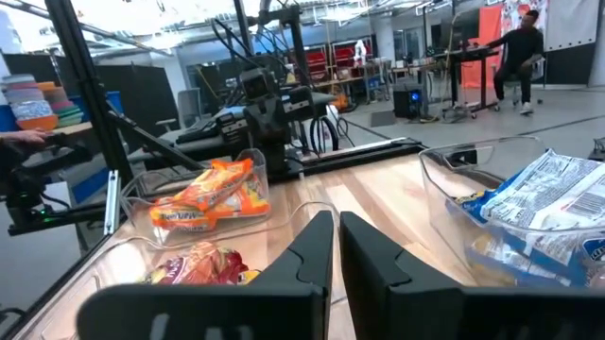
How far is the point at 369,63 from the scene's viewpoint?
17.859 feet

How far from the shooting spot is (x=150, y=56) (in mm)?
4533

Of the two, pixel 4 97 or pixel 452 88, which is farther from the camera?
pixel 452 88

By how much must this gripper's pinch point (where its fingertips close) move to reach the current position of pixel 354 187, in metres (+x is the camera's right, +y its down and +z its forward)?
(0.086, 0.014, 0.534)

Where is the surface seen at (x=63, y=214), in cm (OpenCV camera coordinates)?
(-56.1, 9.9, 70.5)

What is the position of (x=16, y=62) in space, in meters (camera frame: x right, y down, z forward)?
(-2.170, -0.813, 2.291)

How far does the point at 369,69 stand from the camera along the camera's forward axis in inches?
216.87

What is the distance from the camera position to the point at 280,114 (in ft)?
1.953

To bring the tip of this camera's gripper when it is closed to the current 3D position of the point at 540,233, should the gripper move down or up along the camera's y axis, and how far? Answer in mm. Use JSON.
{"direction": "down", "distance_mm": 39}

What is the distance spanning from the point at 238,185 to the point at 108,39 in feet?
16.052

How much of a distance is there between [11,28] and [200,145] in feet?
8.863

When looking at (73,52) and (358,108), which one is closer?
(73,52)

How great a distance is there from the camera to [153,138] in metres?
0.656

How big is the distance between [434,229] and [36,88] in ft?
6.782

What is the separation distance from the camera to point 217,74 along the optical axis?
471.6 cm

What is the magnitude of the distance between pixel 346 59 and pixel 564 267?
554.3 cm

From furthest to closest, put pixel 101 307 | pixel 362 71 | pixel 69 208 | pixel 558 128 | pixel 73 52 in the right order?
pixel 362 71
pixel 558 128
pixel 69 208
pixel 73 52
pixel 101 307

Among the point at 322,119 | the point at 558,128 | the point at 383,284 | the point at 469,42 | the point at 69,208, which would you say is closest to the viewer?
the point at 383,284

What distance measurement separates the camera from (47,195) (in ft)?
2.351

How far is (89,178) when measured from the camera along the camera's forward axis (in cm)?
192.5

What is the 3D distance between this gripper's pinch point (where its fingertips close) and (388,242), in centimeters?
3.1

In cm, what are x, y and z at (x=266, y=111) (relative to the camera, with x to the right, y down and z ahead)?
(-7.7, -11.3, 58.2)

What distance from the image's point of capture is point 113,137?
0.646 meters

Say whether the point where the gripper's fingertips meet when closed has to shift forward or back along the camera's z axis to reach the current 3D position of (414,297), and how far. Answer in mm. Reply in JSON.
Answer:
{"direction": "back", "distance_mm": 57}

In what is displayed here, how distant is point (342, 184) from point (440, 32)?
17.057 feet

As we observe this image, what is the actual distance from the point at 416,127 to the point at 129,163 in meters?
4.186
